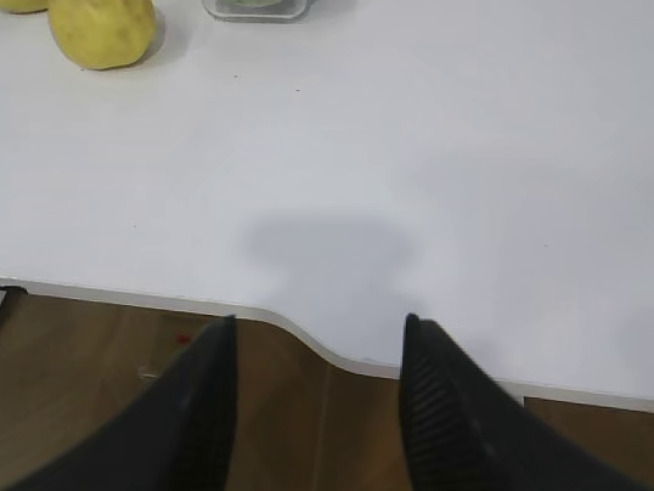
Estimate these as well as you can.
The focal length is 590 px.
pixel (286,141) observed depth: 410 mm
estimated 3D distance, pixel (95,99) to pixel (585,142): 348 mm
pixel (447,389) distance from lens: 90 mm
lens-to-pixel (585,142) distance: 412 mm
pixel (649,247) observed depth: 365 mm
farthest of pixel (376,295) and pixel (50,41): pixel (50,41)
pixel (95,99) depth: 432 mm
